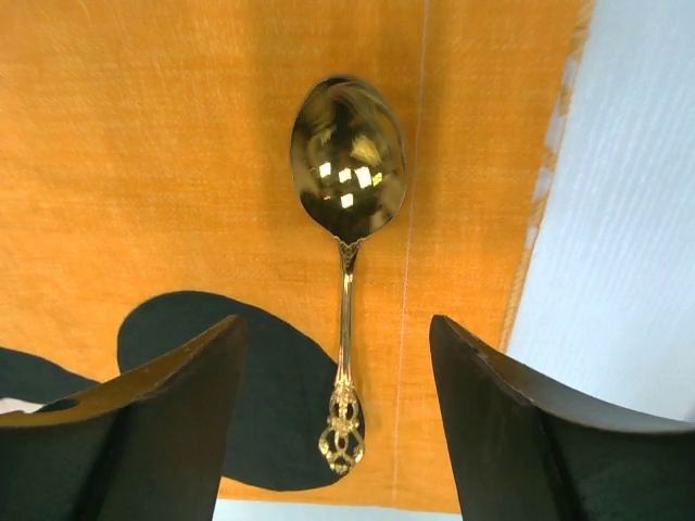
how far is the hand from the gold spoon @ (348, 206) at the finger tips
Tell me briefly.
Answer: The fingertips are 0.040 metres from the gold spoon @ (348, 206).
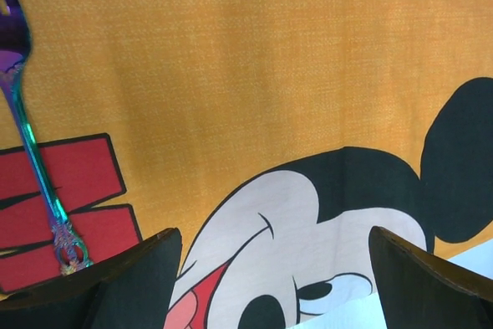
how far is the hand from the iridescent fork @ (38, 160) at the finger tips
Tell me briefly.
Answer: The fingertips are 0.119 metres from the iridescent fork @ (38, 160).
